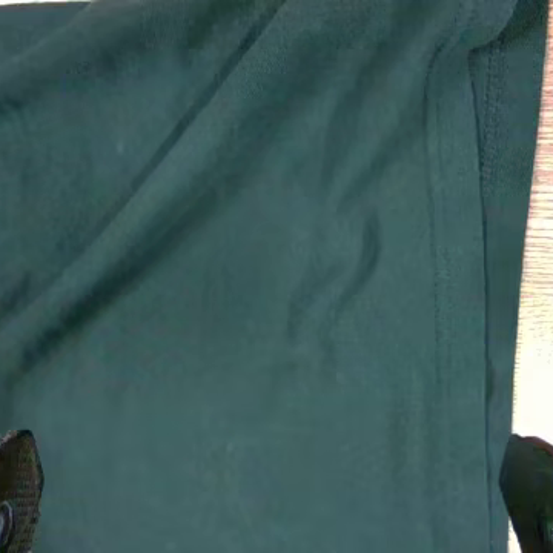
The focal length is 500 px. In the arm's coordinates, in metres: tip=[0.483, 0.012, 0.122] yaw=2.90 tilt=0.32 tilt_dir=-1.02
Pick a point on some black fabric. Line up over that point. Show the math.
Black fabric: at (200, 186)
Where the gripper would land: (352, 295)
Offset right in the image ≈ -0.071 m
Offset up in the image ≈ 0.045 m
Image right, in the arm's axes = (cos(yaw), sin(yaw)) = (cos(2.90), sin(2.90)) = (-0.971, 0.239)
Image up, in the arm's axes = (-sin(yaw), cos(yaw)) = (-0.239, -0.971)
Move = offset right · image right + offset up · image up = -0.071 · (-0.971, 0.239) + 0.045 · (-0.239, -0.971) = (0.058, -0.061) m
New position = tip + move = (0.483, 0.012) + (0.058, -0.061) = (0.541, -0.049) m
Length of the move = √(0.058² + (-0.061)²) = 0.084 m
Lined up before the move (within 0.02 m)? 0.084 ≥ 0.02, so no
